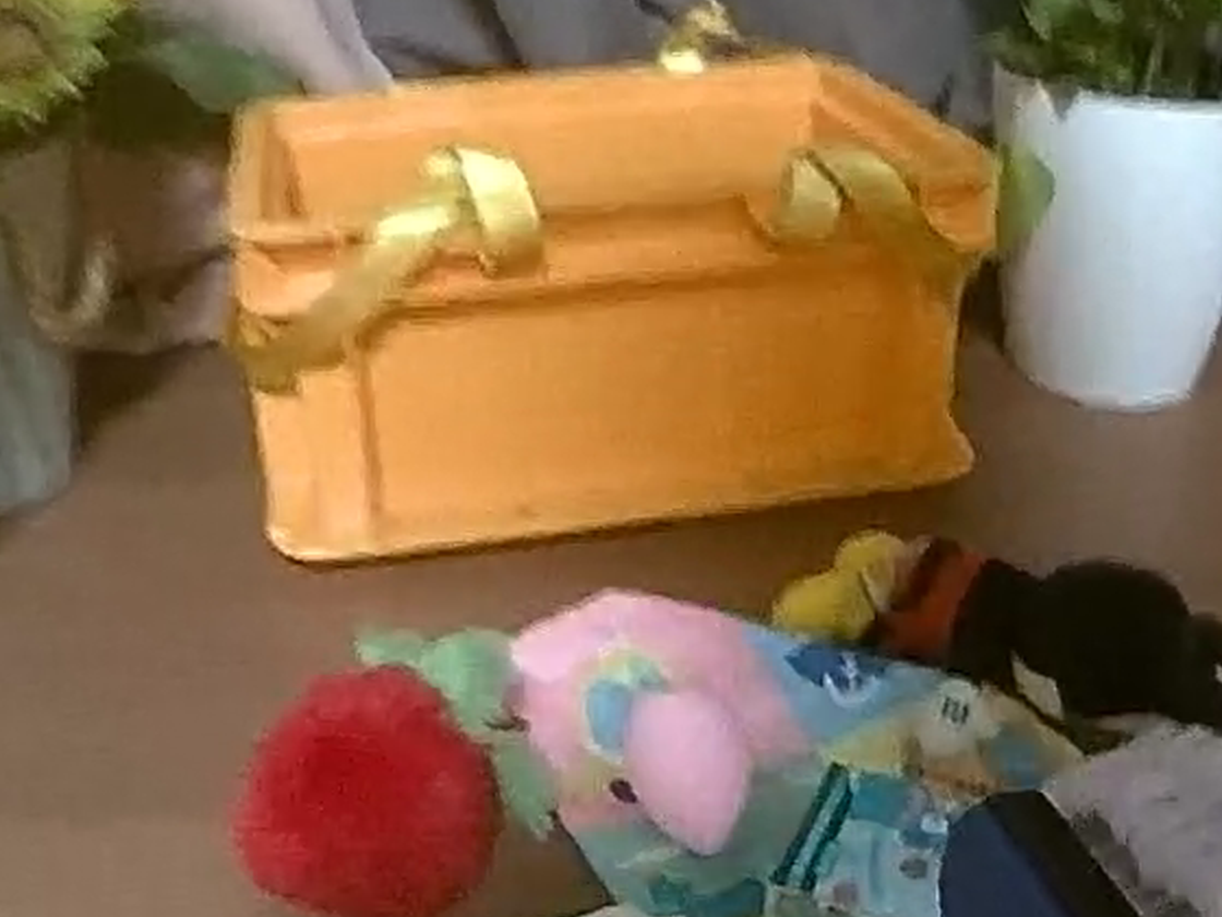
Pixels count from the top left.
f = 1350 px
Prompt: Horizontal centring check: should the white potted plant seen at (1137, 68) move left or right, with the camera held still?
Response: Left.

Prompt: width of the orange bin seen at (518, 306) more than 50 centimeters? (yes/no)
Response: No.

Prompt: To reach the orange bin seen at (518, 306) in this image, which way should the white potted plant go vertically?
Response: Down.

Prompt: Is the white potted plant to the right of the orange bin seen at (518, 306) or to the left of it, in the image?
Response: Right.

